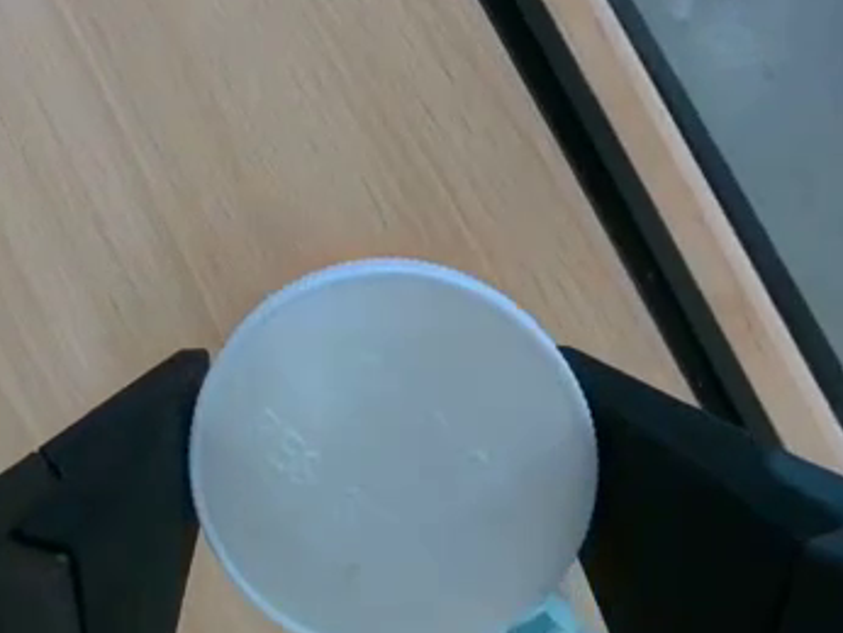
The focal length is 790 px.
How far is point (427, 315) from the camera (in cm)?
8.5
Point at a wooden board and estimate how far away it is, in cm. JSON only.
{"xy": [6, 81], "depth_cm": 17.3}
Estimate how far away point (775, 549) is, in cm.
6.3
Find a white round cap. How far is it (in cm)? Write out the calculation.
Position in the image: (395, 446)
Opposite edges: (191, 458), (595, 458)
Apparent size = 595 - 191 = 404 px
Actual size ≈ 4.4 cm
Distance = focal length * actual size / apparent size = 790 * 4.4 / 404 = 8.6 cm
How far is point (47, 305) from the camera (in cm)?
17.2
